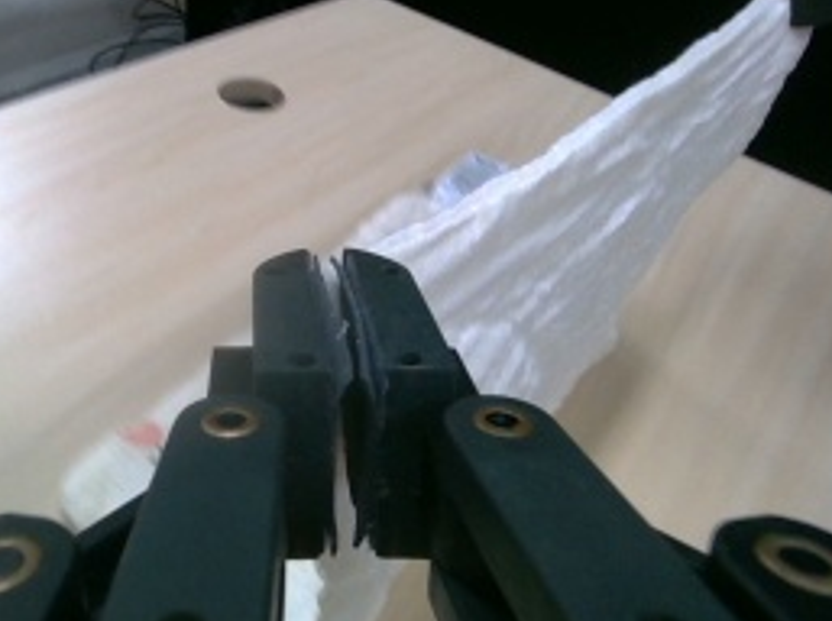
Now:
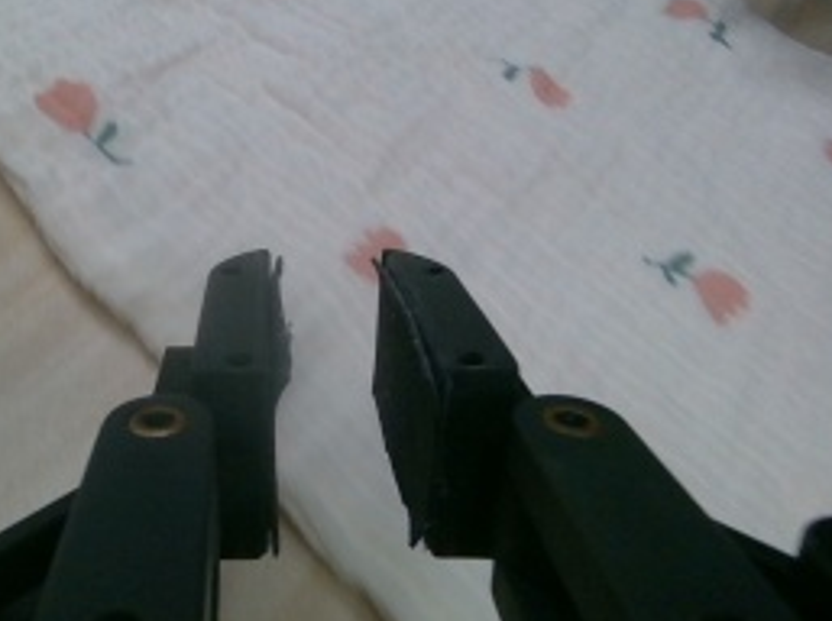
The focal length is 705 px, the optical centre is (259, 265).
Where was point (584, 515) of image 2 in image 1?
on the gripper
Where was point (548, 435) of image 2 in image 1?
on the gripper
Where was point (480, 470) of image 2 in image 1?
on the gripper
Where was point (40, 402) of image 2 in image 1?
out of view
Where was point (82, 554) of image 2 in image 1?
on the gripper
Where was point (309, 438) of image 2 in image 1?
out of view
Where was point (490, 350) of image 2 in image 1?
on the gripper
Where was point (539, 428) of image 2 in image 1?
on the gripper
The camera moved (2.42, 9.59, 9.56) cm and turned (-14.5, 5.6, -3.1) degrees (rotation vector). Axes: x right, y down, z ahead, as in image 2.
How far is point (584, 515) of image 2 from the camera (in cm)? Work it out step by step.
In image 1: it moves with the camera, so can't triangulate
Estimated depth ≈ 5.7 cm
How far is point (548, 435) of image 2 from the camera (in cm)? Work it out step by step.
In image 1: it moves with the camera, so can't triangulate
Estimated depth ≈ 6.8 cm
